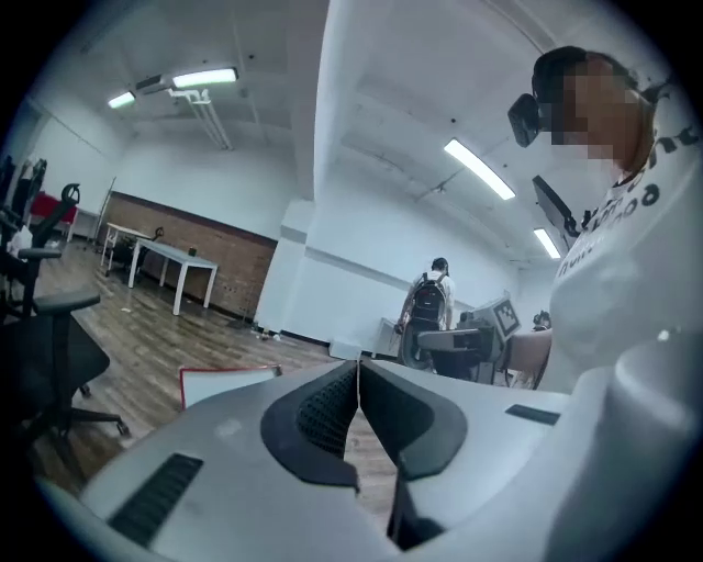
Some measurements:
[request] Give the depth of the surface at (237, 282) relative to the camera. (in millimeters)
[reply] 2401 millimeters
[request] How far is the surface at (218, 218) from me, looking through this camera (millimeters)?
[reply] 2243 millimeters
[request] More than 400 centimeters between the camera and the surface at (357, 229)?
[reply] no
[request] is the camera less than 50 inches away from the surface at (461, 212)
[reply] no
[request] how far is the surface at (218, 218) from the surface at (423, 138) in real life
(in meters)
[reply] 3.45 meters
